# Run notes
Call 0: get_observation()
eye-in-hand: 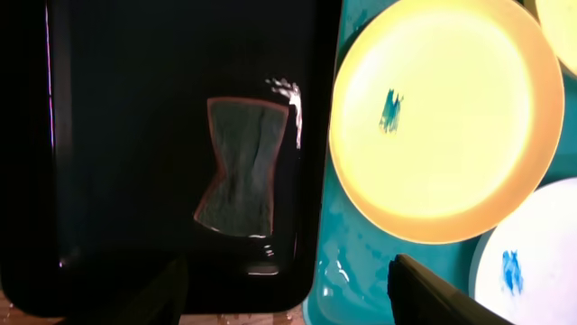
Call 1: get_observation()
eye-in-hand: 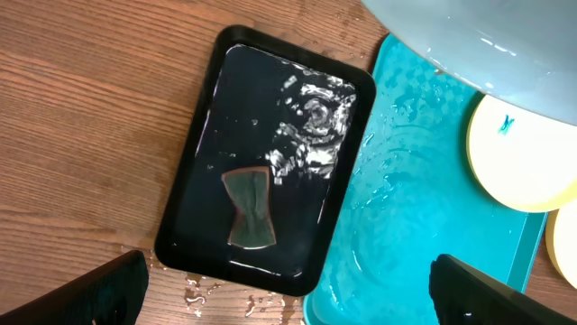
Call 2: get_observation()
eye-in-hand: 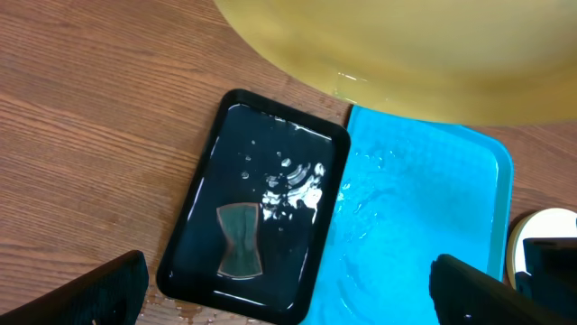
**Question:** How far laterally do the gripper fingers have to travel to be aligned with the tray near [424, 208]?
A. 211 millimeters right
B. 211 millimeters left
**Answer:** A

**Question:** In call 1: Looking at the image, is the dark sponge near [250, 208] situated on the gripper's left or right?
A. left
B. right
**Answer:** A

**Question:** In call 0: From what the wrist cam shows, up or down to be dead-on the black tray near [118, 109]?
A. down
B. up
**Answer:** B

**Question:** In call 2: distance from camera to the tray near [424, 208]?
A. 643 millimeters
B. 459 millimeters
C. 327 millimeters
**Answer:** B

